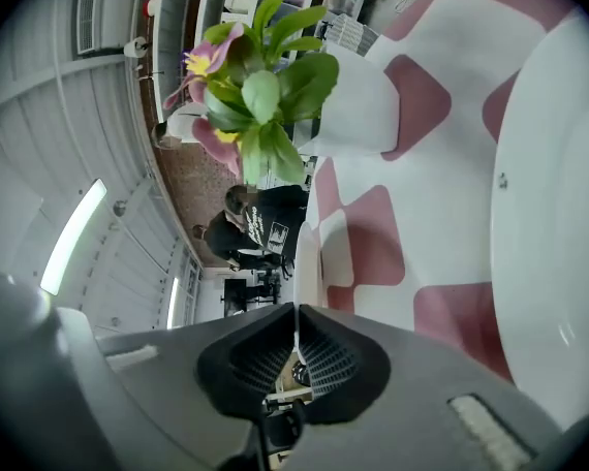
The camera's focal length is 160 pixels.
### Looking at this photo, what's the depth of the surface at (x=339, y=300)?
About 0.17 metres from the camera.

### Where along the depth axis is the surface at (x=226, y=258), counting from the camera?
It's 2.05 metres away.

### Which one's further back, the surface at (x=398, y=165) or the surface at (x=213, y=289)?
The surface at (x=213, y=289) is further away.

### From the camera, how far is the surface at (x=204, y=238)?
That's 1.88 metres.

